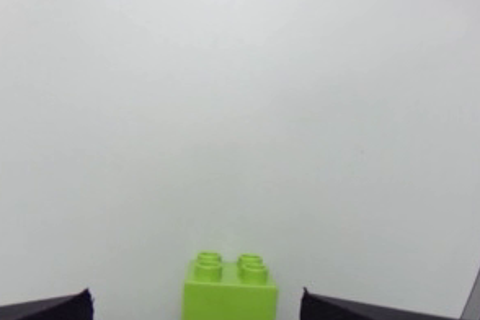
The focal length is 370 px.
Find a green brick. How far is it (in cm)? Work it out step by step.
Location: (231, 293)
Edge pixels: (183, 291), (276, 297)
Apparent size = √((276 - 183)² + (297 - 291)²) = 93 px
True size ≈ 3.1 cm
Depth = focal length × true size / apparent size = 370 × 3.1 / 93 = 12.3 cm
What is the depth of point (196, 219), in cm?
14.9
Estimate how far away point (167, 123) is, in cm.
14.6
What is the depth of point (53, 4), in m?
0.143
